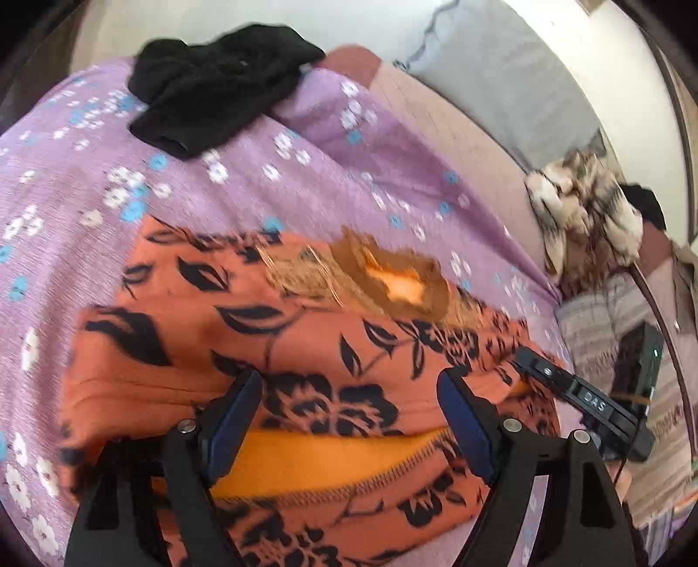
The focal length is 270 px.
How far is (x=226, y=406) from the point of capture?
3.21 inches

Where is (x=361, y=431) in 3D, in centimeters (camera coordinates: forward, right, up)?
(15.0, 0.8, -8.0)

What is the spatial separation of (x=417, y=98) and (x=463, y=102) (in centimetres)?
15.8

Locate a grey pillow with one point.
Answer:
(502, 74)

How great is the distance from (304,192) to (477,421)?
0.921ft

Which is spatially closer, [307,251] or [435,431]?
[435,431]

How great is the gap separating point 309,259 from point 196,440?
0.169m

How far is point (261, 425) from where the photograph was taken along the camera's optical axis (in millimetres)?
129

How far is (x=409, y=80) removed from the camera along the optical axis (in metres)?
0.364

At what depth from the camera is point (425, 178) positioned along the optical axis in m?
0.404

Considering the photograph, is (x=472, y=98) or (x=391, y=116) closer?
(x=391, y=116)

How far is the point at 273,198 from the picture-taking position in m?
0.256

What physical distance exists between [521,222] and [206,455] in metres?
0.621

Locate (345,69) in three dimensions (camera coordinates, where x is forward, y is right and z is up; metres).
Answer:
(0.316, -0.004, 0.375)

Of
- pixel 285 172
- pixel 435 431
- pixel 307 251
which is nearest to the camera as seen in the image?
pixel 435 431

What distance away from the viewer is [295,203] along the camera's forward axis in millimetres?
269

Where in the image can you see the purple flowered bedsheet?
(66, 175)

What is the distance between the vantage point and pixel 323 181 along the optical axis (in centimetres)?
30.9

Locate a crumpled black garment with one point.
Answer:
(218,83)

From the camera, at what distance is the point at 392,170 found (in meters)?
0.398
